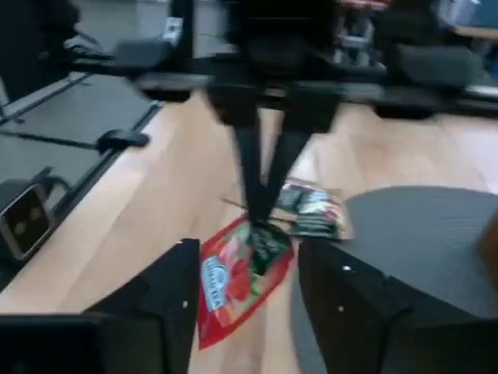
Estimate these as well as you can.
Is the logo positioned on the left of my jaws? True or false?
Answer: True
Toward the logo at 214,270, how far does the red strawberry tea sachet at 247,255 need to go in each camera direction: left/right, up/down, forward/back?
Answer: 1.7 cm to the left, 1.0 cm down and 1.0 cm forward
